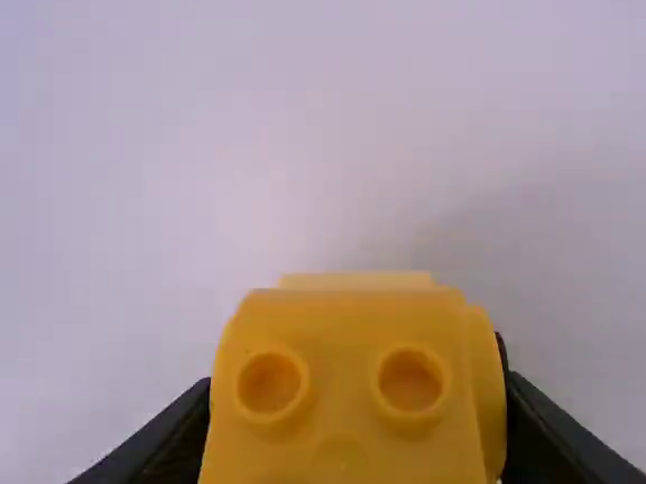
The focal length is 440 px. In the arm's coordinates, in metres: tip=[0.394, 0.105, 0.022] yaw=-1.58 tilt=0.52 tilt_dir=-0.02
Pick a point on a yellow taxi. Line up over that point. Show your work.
Yellow taxi: pixel (337, 464)
Spot straight below the gripper: (363, 400)
Offset right in the image ≈ -0.003 m
Offset up in the image ≈ 0.002 m
Image right, in the arm's axes = (cos(yaw), sin(yaw)) = (cos(-1.58), sin(-1.58)) = (-0.009, -1.000)
Image up, in the arm's axes = (-sin(yaw), cos(yaw)) = (1.000, -0.009)
Move = offset right × image right + offset up × image up = -0.003 × (-0.009, -1.000) + 0.002 × (1.000, -0.009) = (0.002, 0.003) m
Target = tip + move = (0.394, 0.105) + (0.002, 0.003) = (0.396, 0.108) m
Length of the move = √(0.002² + 0.003²) = 0.004 m
Lined up before moving (within 0.02 m)? 0.004 < 0.02, so yes
